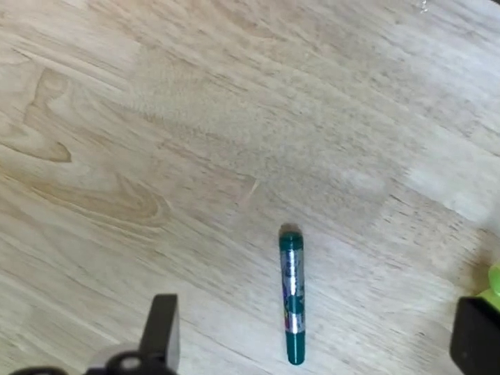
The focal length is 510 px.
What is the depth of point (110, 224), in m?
0.446
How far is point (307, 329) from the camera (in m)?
0.452
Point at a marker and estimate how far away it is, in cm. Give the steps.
Location: (293, 300)
Edges: (290, 223), (294, 364)
Size in the image = sqrt((294 - 290)**2 + (364 - 223)**2) = 141 px
Actual size ~ 12.2 cm
Depth = focal length * actual size / size in the image = 510 * 12.2 / 141 = 44.1 cm
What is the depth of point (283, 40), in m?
0.386
